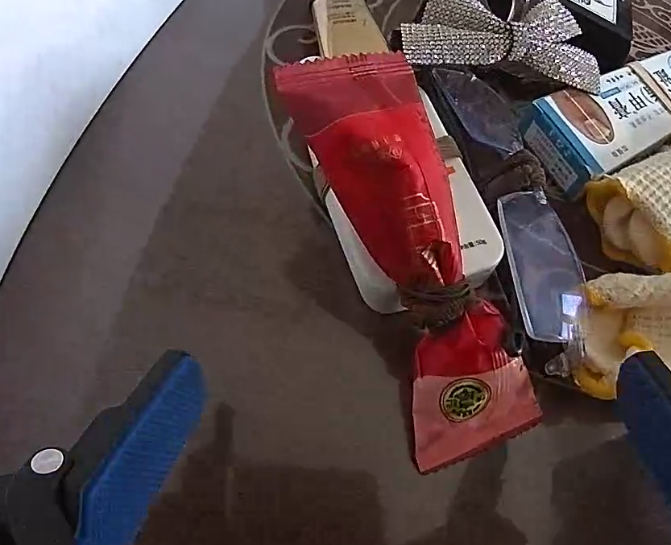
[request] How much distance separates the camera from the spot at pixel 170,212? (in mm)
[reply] 171 millimetres
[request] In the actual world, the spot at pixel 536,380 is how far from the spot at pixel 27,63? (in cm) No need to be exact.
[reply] 20 centimetres
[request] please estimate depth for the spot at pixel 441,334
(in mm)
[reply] 133 millimetres
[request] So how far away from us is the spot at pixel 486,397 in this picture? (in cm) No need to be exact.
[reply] 13 centimetres
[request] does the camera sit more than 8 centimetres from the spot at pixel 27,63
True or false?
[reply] True
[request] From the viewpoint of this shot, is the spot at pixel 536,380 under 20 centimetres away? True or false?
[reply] True
